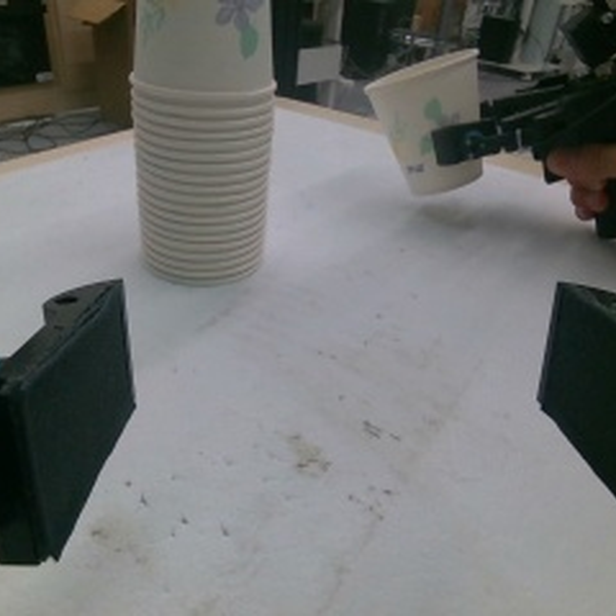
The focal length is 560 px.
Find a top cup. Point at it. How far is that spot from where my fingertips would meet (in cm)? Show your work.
Where the fingertips would meet: at (335, 344), depth: about 11.4 cm
Top cup: at (201, 37), depth: about 24.2 cm
Ahead = object depth - fingertip depth = 24.2 - 11.4 = 12.8 cm
Right of the fingertips: about -4.7 cm
Down from the fingertips: about -12.5 cm
Straight-line distance = sqrt(ahead^2 + right^2 + down^2) = sqrt(12.8^2 + (-4.7)^2 + (-12.5)^2) = 18.5 cm
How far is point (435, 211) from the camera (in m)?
0.420
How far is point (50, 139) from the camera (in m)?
2.343
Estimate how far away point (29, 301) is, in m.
0.282
